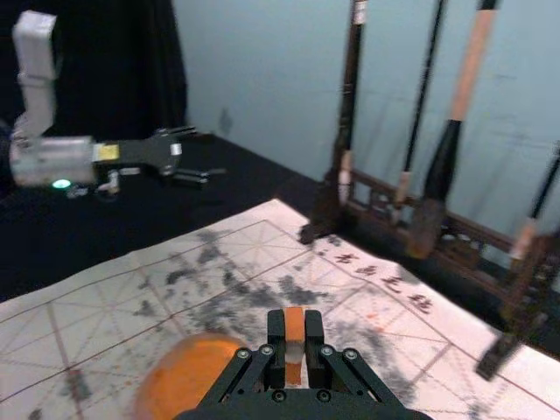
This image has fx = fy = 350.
Pixel (164, 245) and pixel (458, 137): which one is nearer to the camera?
(a) pixel (164, 245)
(b) pixel (458, 137)
Answer: (b) pixel (458, 137)
If you stretched a string from pixel (474, 303) straight to pixel (189, 247), how long would it be?
(a) 35.1 centimeters
(b) 53.3 centimeters
Answer: (a) 35.1 centimeters
I need to know which of pixel (116, 152) and pixel (163, 341) is farther from the camera.
(a) pixel (163, 341)
(b) pixel (116, 152)
Answer: (b) pixel (116, 152)
Which lies at a shorter distance from the camera: pixel (338, 385) or pixel (474, 303)?
(a) pixel (338, 385)
(b) pixel (474, 303)
Answer: (a) pixel (338, 385)
For this image, determine the depth of pixel (189, 247).
(a) 31.9 centimeters
(b) 46.7 centimeters
(c) 68.5 centimeters
Answer: (b) 46.7 centimeters
Distance of pixel (458, 137) relative to pixel (116, 152)?
(a) 16.9 centimeters
(b) 75.8 centimeters
(c) 160.7 centimeters
(d) 35.8 centimeters
Answer: (d) 35.8 centimeters
How far is pixel (338, 385) from pixel (163, 341)?
(a) 5.5 centimeters
(b) 15.3 centimeters
(c) 9.2 centimeters
(d) 25.5 centimeters
Answer: (d) 25.5 centimeters
